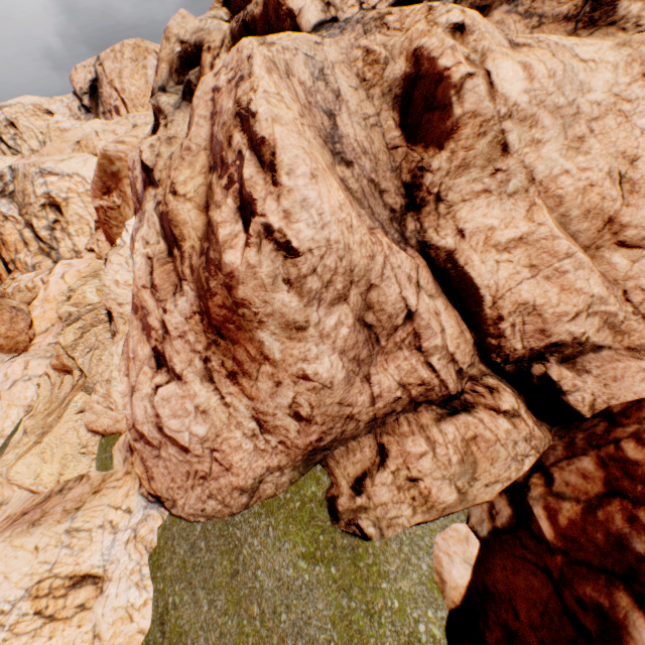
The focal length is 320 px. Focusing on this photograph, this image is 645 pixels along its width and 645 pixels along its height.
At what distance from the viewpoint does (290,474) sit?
5.10 m

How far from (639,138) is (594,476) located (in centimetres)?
420

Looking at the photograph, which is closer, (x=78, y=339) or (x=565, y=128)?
(x=565, y=128)

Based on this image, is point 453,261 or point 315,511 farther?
point 315,511

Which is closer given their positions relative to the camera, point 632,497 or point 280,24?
point 632,497

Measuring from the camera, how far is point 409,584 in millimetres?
4258

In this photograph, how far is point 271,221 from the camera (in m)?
3.47

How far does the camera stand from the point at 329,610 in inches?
171

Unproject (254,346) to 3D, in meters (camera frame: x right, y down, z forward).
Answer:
(-0.89, 0.31, 4.24)

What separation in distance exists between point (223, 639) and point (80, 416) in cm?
632

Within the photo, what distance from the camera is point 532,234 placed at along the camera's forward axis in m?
4.21

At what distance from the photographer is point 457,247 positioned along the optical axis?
4.45 meters

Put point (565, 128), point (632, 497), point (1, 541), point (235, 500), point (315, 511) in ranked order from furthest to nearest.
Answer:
point (1, 541) → point (235, 500) → point (315, 511) → point (565, 128) → point (632, 497)

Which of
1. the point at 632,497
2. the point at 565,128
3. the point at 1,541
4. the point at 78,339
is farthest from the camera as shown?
the point at 78,339

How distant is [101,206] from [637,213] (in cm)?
1287

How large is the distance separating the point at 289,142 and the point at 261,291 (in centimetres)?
166

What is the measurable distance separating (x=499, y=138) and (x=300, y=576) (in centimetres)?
653

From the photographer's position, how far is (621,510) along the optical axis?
3197mm

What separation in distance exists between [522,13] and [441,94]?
2446mm

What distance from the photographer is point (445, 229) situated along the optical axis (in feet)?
14.8

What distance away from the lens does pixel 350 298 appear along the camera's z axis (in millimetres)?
3998

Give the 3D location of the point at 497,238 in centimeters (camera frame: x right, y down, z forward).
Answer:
(236, -114, 435)

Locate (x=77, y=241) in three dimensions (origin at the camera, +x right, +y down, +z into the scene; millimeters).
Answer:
(-29415, -9724, 38656)
